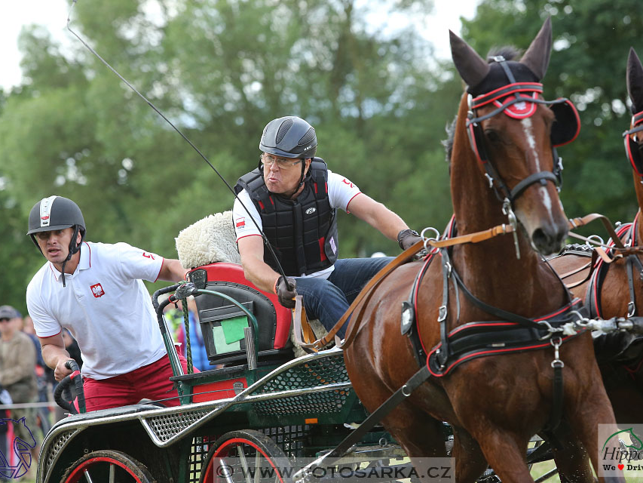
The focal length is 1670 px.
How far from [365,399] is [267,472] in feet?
3.66

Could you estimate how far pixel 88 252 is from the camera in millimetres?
11044

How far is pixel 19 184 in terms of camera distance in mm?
49510

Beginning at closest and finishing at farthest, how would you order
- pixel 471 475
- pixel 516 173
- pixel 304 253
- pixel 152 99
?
pixel 516 173, pixel 471 475, pixel 304 253, pixel 152 99

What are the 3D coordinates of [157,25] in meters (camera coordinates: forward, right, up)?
(49.54, -4.88, 6.41)

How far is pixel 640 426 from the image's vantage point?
743 cm

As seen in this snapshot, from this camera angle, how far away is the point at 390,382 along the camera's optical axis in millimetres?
7451

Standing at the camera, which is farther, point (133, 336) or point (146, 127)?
point (146, 127)

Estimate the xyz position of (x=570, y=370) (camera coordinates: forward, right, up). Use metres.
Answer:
(6.18, 0.92, -0.48)

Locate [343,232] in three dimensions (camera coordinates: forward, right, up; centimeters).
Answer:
(4165, 55, 22)

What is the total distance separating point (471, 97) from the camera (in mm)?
6082

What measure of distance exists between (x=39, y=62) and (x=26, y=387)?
122ft

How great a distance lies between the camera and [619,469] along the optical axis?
20.0 feet

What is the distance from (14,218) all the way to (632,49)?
212 feet

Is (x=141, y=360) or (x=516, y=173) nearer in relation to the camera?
(x=516, y=173)

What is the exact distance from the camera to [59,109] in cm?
5019

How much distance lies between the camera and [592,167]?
32.0 meters

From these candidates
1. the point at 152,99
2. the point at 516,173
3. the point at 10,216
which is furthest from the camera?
the point at 10,216

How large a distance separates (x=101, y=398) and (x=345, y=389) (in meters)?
3.22

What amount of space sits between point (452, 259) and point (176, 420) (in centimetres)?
316

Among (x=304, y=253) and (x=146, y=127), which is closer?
(x=304, y=253)

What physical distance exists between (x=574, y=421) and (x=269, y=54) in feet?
120

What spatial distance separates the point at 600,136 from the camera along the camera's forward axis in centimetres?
3349
